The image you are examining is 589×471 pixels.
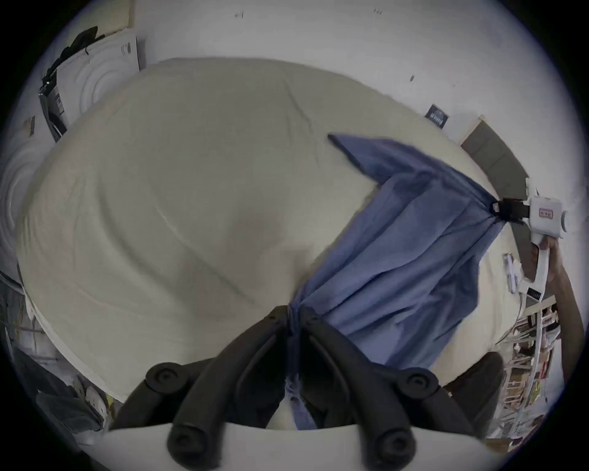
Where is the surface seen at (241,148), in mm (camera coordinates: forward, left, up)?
(178, 62, 101)

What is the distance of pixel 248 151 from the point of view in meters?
0.178

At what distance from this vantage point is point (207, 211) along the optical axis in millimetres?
140

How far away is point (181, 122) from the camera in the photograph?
184 millimetres

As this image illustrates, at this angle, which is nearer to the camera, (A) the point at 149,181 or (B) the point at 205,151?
(A) the point at 149,181

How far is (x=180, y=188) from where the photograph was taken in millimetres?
143

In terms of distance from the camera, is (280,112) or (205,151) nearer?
(205,151)

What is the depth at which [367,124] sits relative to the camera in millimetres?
295

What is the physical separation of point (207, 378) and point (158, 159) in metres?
0.220

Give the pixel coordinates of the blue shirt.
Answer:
(413, 255)

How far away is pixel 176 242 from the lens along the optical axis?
123 mm

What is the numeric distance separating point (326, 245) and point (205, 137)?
19.4 cm

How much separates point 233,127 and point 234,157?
0.212ft

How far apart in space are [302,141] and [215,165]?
4.47 inches

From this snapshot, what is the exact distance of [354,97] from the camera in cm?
38.9

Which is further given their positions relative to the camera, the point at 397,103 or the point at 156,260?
the point at 397,103

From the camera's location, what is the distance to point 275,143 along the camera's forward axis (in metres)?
0.193

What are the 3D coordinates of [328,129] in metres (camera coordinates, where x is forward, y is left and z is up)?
(0.236, -0.052, 0.166)
